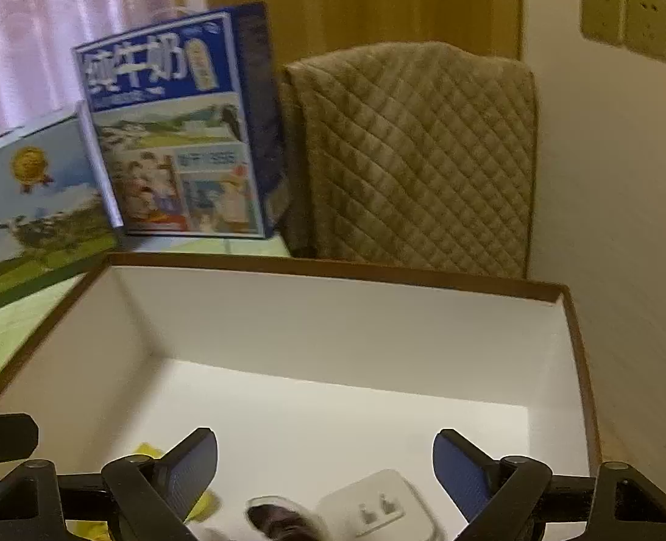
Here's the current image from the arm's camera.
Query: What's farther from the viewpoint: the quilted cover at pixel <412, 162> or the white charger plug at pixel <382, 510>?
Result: The more distant is the quilted cover.
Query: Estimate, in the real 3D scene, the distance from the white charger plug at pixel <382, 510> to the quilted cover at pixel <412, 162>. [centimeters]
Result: My estimate is 53.1 centimeters.
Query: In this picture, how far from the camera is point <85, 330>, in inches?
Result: 12.4 inches.
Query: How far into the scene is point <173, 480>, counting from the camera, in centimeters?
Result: It's 9.1 centimeters away.
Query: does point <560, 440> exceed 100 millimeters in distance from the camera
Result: yes
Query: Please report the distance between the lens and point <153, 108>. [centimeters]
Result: Close to 47.9 centimeters.
